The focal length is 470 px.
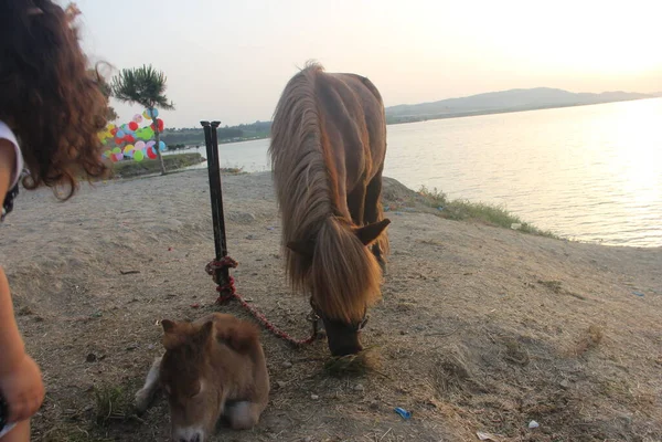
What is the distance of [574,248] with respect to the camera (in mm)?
9961

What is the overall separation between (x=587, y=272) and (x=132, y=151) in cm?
1780

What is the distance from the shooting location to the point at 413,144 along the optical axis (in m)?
46.2

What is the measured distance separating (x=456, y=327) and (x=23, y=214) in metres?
9.02

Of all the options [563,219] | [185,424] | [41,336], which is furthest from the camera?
[563,219]

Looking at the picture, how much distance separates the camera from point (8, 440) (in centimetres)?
151

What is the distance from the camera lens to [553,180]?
67.3 feet

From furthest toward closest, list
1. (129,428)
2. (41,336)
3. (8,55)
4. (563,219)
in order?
1. (563,219)
2. (41,336)
3. (129,428)
4. (8,55)

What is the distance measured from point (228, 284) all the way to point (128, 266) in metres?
2.15

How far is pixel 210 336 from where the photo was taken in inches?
91.4

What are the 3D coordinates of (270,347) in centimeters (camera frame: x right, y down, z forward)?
(-48, 100, 371)

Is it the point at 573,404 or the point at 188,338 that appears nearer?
the point at 188,338

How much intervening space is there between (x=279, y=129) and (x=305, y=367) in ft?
6.40

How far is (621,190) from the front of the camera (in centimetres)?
1756

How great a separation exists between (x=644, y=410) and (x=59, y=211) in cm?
992

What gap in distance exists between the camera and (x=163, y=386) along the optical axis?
2207mm

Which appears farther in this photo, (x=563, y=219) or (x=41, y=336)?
(x=563, y=219)

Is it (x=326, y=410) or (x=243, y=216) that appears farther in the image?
(x=243, y=216)

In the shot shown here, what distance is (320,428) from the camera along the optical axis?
2650mm

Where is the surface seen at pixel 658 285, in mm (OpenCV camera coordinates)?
(5540, 1093, 7914)

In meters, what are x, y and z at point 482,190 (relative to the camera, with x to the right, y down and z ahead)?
(6.10, -1.22, 18.78)

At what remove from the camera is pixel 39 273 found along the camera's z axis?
5012 mm

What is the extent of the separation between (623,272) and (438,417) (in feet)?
24.7
